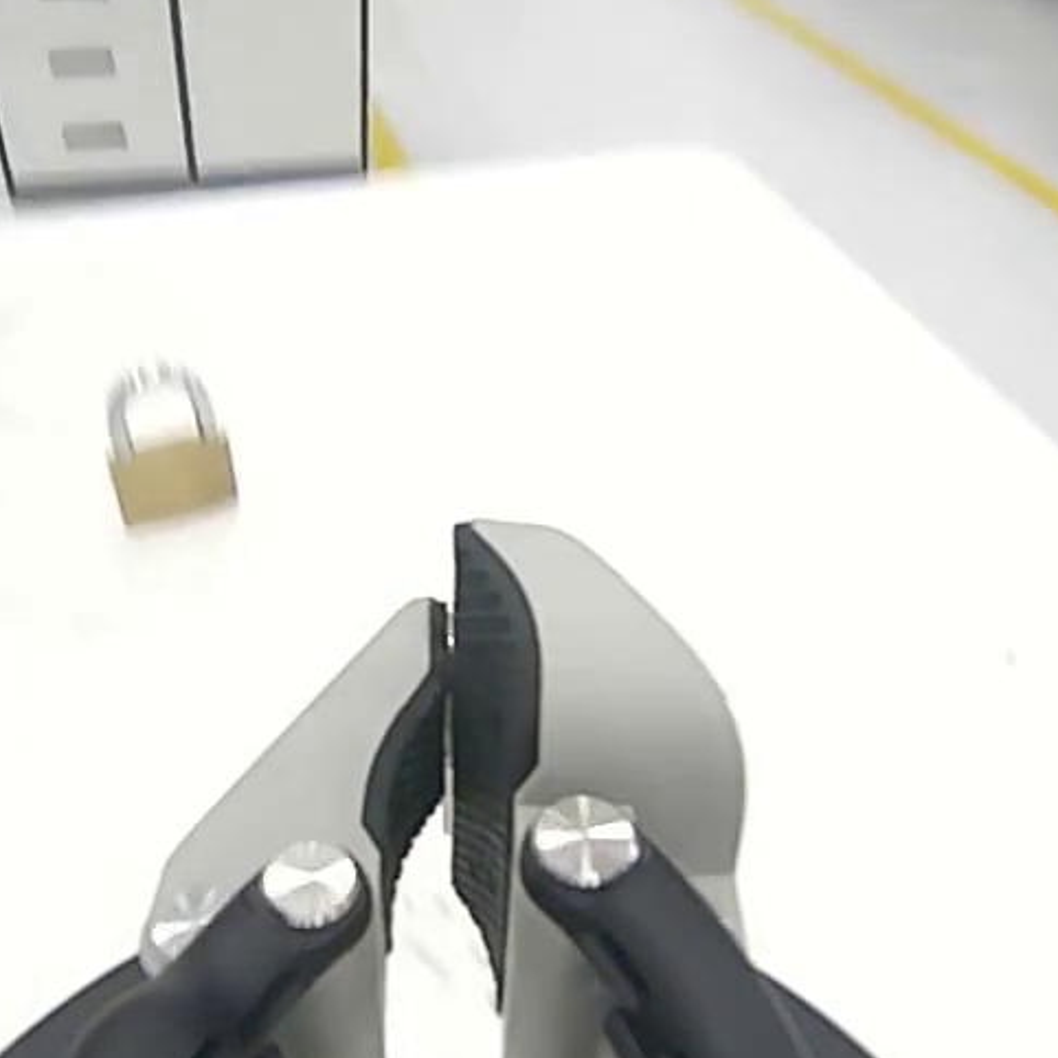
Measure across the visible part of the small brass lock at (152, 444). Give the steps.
Actual size ~ 4.3 cm
Edges: (109, 454), (222, 428)
Size in pixels = sqrt((222 - 109)**2 + (454 - 428)**2) = 116 px
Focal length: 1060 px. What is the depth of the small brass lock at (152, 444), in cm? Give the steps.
Depth = focal length * actual size / size in pixels = 1060 * 4.3 / 116 = 39.3 cm
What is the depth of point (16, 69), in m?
2.009
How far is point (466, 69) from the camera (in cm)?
297.1
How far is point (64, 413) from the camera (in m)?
0.459
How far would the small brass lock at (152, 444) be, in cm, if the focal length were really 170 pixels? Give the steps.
Depth = focal length * actual size / size in pixels = 170 * 4.3 / 116 = 6.3 cm
